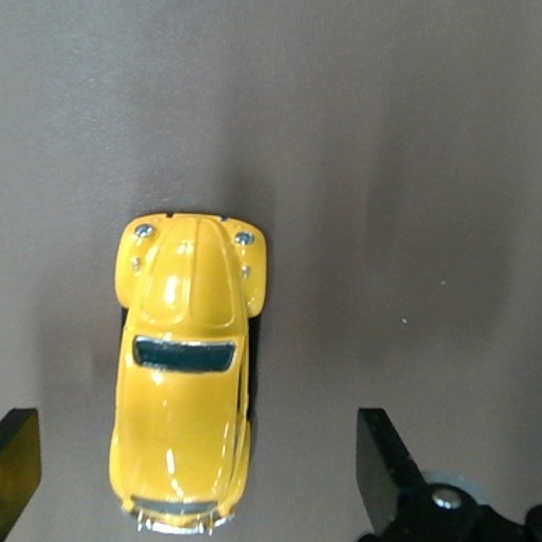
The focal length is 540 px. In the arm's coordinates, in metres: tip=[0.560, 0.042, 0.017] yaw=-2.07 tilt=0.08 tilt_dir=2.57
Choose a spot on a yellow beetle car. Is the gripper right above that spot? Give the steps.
Yellow beetle car: at (191, 270)
Where the gripper would land: (199, 418)
Offset right in the picture ≈ 0.000 m
Offset up in the picture ≈ 0.049 m
Picture right, in the arm's axes = (cos(yaw), sin(yaw)) = (cos(-2.07), sin(-2.07)) = (-0.479, -0.878)
Picture up, in the arm's axes = (-sin(yaw), cos(yaw)) = (0.878, -0.479)
Move = offset right × picture right + offset up × picture up = 0.000 × (-0.479, -0.878) + 0.049 × (0.878, -0.479) = (0.043, -0.023) m
Target = tip + move = (0.560, 0.042) + (0.043, -0.023) = (0.603, 0.019) m
Distance to move = √(0.043² + (-0.023)²) = 0.049 m
Lined up (within 0.02 m)? 0.049 ≥ 0.02, so no
